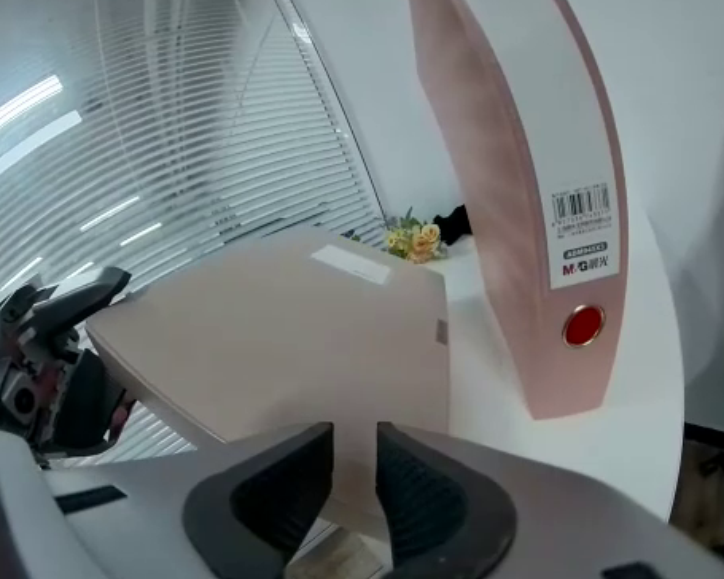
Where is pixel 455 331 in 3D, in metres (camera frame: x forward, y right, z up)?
(0.288, 0.118, -0.052)

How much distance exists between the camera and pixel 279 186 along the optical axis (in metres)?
0.55

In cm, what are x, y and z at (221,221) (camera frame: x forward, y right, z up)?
(47.2, -30.3, 15.1)

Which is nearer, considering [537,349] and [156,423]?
[537,349]

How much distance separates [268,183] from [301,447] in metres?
0.59

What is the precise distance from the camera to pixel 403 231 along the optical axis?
0.58m

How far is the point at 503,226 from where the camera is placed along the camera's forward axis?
150 millimetres

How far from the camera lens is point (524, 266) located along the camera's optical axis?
0.13 metres

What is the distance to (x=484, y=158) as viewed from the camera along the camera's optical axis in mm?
140

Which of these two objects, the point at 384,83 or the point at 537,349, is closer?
the point at 537,349

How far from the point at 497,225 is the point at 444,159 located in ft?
2.32

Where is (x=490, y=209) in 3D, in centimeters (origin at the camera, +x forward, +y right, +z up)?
(17.1, 9.9, 6.3)

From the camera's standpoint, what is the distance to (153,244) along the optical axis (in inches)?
15.28

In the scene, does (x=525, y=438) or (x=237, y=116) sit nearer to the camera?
(x=525, y=438)

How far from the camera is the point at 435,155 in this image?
747 millimetres

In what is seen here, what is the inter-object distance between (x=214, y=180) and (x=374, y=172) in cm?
42.2

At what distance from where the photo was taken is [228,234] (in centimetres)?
48.0

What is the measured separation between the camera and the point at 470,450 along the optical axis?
7.2cm

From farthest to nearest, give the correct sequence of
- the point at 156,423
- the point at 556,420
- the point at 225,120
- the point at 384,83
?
the point at 384,83 → the point at 225,120 → the point at 156,423 → the point at 556,420

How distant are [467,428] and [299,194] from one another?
1.949 feet

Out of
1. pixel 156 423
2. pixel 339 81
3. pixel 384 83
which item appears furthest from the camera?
pixel 384 83

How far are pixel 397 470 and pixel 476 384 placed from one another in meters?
0.16

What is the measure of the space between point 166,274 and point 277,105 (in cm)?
49.9
